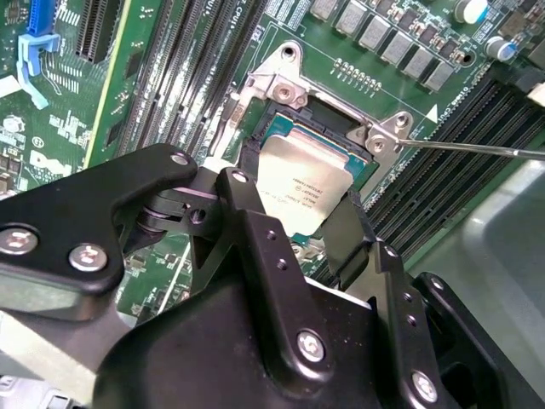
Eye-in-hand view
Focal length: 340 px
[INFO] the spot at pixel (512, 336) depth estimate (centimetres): 13.2
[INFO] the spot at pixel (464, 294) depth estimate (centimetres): 15.8
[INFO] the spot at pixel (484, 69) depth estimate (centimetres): 13.1
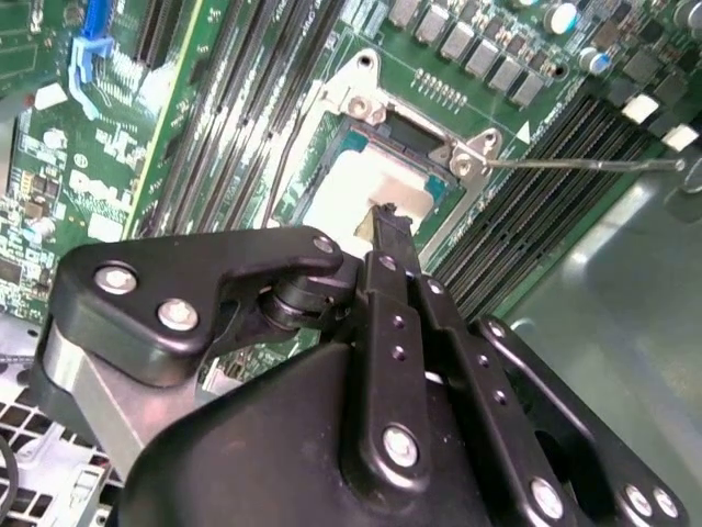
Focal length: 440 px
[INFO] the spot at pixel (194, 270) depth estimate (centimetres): 8.2
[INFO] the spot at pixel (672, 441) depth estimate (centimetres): 12.7
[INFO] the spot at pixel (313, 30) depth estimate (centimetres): 14.6
